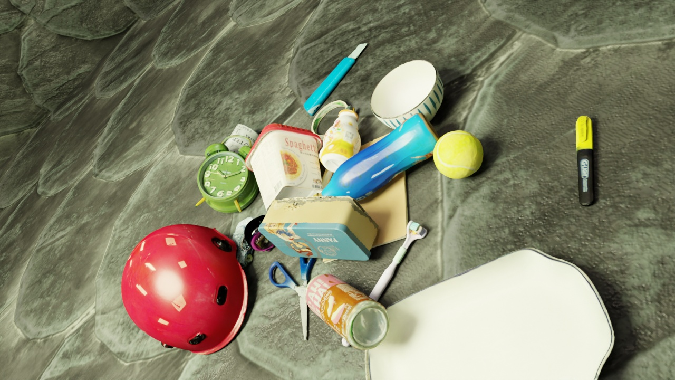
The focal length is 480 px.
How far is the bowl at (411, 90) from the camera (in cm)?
76.7
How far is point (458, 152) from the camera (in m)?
0.621
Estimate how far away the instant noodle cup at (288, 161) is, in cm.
82.3
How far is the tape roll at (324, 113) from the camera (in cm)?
91.9
